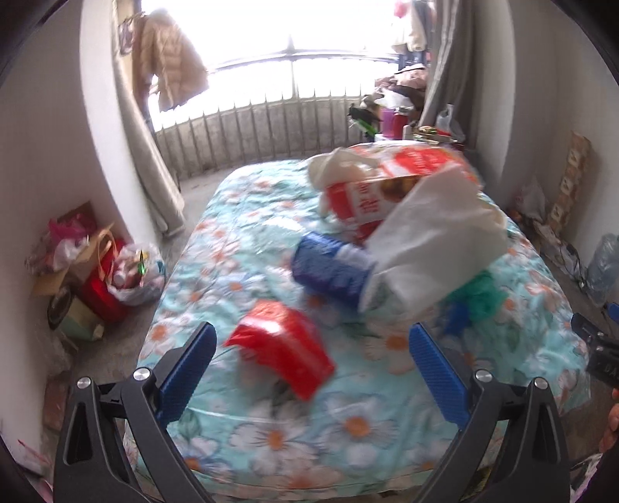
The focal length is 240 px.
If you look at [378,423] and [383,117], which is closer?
[378,423]

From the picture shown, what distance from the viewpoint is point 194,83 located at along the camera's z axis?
1249 millimetres

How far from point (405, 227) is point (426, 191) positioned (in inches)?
1.98

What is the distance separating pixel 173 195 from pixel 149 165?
284mm

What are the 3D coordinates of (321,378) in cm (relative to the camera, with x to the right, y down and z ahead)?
(1.0, 10.4, 19.1)

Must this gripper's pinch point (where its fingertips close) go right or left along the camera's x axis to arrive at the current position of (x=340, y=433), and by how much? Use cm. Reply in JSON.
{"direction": "right", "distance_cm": 2.5}

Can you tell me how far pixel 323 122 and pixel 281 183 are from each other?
2.09 metres

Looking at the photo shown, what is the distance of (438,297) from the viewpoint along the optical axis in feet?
0.62

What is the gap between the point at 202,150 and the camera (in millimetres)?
2141

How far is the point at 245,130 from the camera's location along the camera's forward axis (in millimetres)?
2107

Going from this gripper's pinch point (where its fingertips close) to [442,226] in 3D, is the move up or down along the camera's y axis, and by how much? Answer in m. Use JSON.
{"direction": "up", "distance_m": 0.067}

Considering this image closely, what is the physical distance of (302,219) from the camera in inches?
14.99

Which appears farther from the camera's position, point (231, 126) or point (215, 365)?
point (231, 126)

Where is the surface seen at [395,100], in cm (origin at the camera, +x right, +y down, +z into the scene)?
(59.5, -111.0, 130.9)

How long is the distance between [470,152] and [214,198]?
141.4 centimetres

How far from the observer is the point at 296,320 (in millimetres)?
217

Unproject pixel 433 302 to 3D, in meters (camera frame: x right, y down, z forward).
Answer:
(0.110, 0.037, 0.189)

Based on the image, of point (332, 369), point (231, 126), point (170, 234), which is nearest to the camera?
point (332, 369)

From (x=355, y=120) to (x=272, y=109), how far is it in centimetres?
91.2

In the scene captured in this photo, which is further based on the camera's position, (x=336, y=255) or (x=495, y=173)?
(x=495, y=173)

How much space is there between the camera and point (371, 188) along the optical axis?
10.83 inches

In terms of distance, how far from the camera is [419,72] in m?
1.21

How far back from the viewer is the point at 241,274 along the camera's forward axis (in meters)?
0.30

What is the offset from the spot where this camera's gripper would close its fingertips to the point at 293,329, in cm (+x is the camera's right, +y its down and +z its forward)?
(-1.4, 2.7, 7.7)

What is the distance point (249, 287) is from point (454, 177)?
0.28 meters

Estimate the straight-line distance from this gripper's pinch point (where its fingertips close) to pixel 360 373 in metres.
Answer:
0.10

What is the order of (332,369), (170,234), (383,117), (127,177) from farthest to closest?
1. (170,234)
2. (383,117)
3. (127,177)
4. (332,369)
